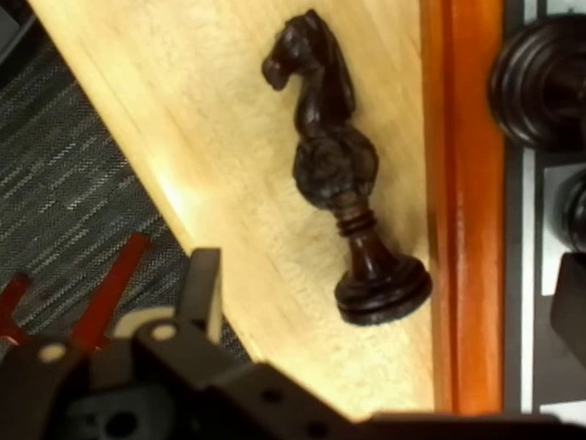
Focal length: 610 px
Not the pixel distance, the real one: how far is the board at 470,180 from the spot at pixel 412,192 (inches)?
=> about 0.8 inches
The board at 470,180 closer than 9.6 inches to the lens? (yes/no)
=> yes
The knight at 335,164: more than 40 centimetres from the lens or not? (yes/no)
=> no
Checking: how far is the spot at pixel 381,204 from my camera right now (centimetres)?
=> about 19.9 centimetres
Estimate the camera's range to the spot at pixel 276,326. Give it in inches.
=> about 8.5 inches
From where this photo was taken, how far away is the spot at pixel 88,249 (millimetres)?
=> about 1271 millimetres
